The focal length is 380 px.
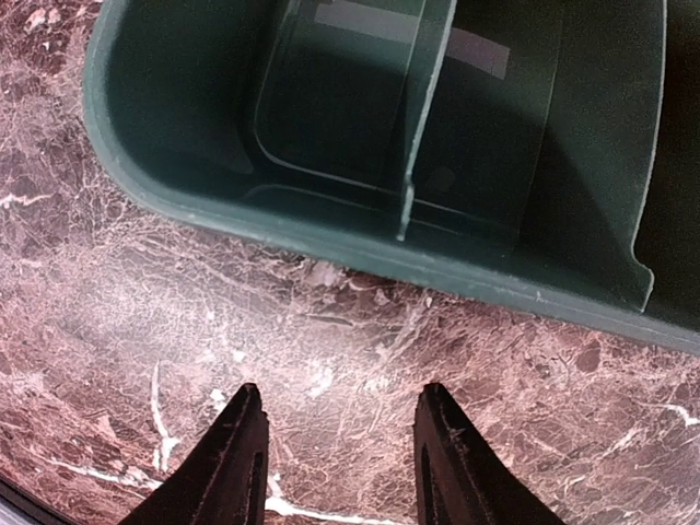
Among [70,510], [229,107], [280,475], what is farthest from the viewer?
[70,510]

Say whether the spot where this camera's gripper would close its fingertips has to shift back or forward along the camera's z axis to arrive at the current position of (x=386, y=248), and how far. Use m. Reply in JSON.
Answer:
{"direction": "back", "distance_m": 0.024}

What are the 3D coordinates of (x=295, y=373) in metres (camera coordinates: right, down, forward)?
(-0.018, 0.047, 0.155)

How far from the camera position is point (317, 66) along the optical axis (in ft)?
0.423

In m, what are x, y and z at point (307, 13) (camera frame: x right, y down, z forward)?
(-0.012, -0.098, 0.124)

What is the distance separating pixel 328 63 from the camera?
129 mm

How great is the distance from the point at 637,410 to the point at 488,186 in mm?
164

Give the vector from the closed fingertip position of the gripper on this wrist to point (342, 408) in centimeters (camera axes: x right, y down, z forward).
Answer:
(0.1, 3.4, 7.7)

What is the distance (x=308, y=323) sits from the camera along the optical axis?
0.150 m

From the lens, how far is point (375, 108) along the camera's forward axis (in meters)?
0.132

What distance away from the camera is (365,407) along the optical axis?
0.157 m

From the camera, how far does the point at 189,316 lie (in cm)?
15.1

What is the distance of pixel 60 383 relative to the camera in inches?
6.39

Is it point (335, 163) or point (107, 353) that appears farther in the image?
point (107, 353)

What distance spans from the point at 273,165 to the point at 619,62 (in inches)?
4.92

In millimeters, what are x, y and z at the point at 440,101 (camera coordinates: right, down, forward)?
(38, -62, 130)

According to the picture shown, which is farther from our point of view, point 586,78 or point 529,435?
point 529,435

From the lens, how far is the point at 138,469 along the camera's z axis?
172 mm

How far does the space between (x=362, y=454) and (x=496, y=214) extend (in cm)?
12.4

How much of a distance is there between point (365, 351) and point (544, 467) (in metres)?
0.129

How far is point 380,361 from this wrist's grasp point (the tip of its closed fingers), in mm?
75

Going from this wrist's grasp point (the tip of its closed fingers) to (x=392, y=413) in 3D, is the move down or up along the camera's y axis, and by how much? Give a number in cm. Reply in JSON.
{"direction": "down", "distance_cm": 3.8}

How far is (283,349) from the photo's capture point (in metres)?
0.153

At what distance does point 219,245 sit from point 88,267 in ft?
0.228

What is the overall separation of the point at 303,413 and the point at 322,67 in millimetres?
145

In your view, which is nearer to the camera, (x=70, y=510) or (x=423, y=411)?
(x=423, y=411)

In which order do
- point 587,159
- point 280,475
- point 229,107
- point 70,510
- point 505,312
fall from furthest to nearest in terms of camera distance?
point 70,510 > point 280,475 > point 505,312 > point 229,107 > point 587,159
